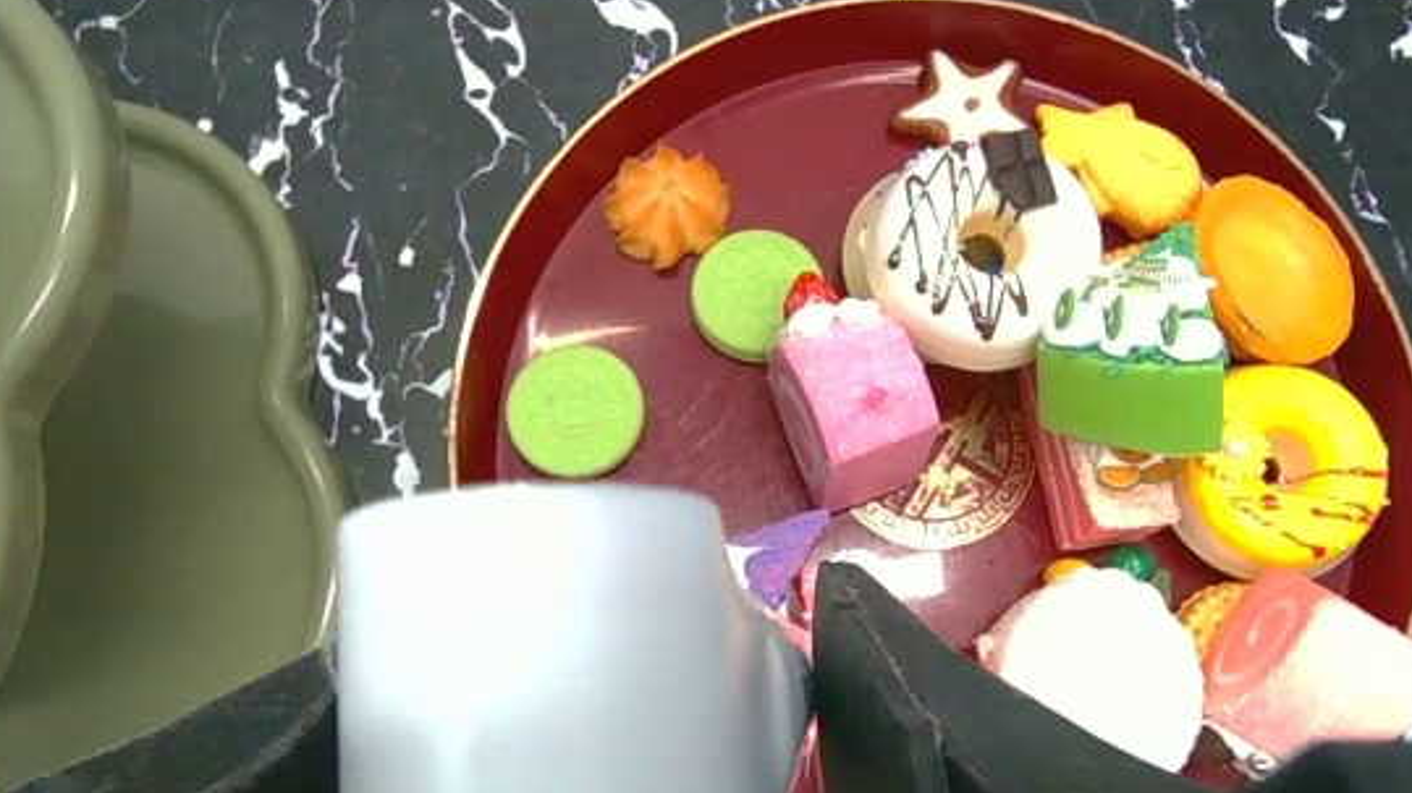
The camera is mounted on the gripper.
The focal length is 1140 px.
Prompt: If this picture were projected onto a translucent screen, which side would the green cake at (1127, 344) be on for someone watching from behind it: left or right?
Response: left

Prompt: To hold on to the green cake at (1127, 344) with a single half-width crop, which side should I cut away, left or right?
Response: left

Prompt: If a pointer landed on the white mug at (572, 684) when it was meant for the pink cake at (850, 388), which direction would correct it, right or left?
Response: right

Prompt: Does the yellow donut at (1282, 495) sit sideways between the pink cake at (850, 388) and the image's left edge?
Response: no

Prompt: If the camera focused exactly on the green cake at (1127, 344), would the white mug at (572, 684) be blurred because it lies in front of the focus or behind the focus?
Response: in front of the focus

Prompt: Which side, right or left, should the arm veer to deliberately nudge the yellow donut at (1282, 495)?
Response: right

